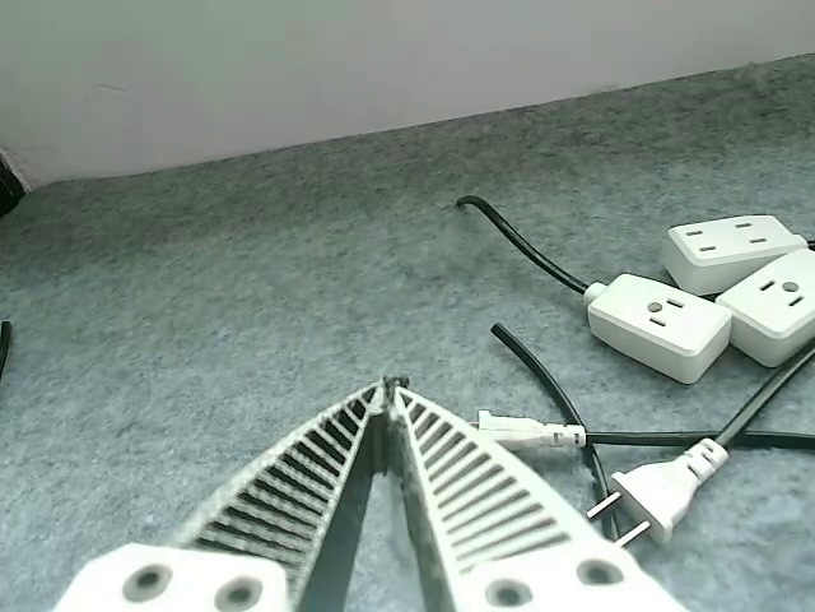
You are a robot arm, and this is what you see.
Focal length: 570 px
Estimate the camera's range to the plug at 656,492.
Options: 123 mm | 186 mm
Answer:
186 mm
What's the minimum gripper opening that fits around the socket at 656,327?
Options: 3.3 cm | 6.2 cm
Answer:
3.3 cm
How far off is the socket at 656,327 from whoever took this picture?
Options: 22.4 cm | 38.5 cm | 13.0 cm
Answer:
22.4 cm
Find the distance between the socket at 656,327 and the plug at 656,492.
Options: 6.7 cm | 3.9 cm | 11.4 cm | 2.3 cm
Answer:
6.7 cm
